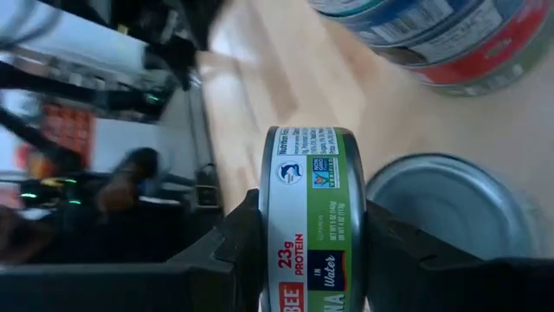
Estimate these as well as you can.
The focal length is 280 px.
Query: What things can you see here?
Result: Several cans, a wooden tabletop, dark gripper fingers, and blurry background equipment.
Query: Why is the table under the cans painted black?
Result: The surface under the cans isn't black; it is light-coloured wood.
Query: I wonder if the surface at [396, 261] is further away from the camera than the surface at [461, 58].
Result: No.
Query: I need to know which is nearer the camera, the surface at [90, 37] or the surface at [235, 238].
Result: Should be the surface at [235, 238].
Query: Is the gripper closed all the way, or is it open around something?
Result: It is partly open, with its fingers on either side of a can.
